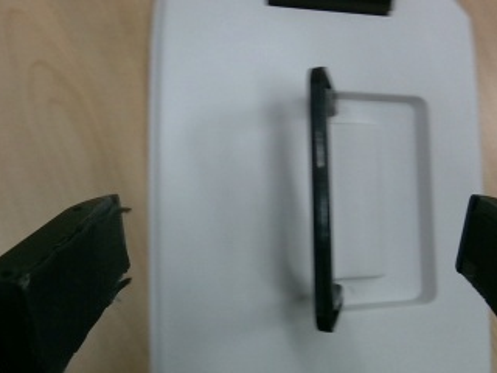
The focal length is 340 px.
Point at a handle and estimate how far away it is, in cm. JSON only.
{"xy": [322, 94], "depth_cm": 13.2}
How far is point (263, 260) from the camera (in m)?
0.161
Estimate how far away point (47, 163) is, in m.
0.172
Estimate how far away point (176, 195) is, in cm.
15.6
